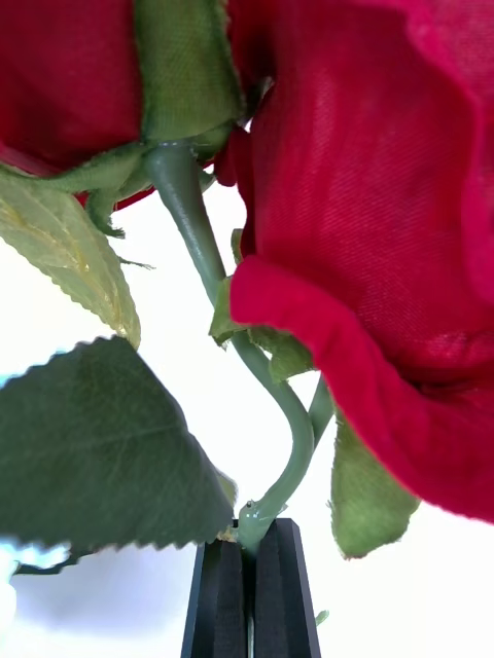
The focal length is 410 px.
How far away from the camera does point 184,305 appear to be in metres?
0.195

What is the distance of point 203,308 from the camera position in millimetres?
194

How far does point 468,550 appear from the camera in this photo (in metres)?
0.193

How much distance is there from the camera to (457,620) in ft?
0.648

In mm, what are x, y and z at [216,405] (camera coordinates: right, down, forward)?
(-12, 37, 199)

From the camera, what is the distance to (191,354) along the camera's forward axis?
0.197 meters

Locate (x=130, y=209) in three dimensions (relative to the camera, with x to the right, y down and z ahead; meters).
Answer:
(-0.053, -0.058, 0.192)

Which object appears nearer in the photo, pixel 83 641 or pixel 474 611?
pixel 474 611

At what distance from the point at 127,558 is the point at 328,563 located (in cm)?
10.5

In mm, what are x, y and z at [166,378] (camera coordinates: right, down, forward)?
(-37, 24, 200)

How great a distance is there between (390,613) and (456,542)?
0.050 meters

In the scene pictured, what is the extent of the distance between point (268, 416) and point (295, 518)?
5.4 centimetres

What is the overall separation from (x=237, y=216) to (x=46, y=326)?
0.110 metres

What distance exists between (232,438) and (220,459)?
0.040ft

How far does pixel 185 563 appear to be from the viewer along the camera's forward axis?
20.9cm

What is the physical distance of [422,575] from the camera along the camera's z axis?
0.646 feet

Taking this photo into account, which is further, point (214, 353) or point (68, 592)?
point (68, 592)

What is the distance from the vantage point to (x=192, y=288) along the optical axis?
0.193 m

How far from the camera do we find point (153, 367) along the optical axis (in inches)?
7.87

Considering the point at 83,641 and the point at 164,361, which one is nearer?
the point at 164,361

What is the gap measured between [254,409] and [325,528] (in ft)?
0.229
